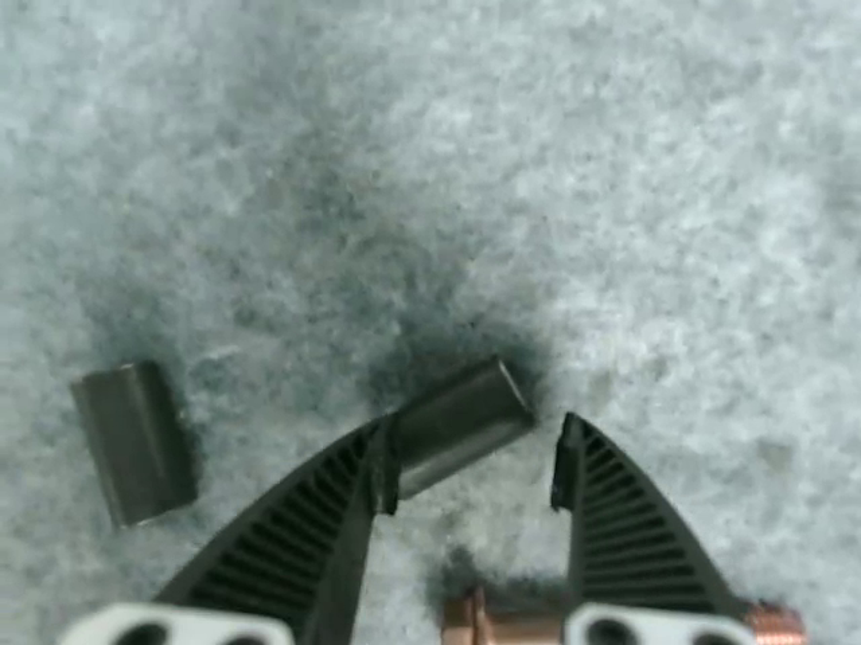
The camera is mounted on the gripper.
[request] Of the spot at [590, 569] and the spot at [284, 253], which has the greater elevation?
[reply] The spot at [590, 569]
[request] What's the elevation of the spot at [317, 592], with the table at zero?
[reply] 2.0 inches
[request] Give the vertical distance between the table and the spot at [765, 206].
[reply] 0.0 inches
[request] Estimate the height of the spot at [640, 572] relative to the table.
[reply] 1.8 inches
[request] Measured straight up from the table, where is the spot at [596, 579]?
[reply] 1.8 inches
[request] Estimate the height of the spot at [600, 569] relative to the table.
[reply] 1.7 inches
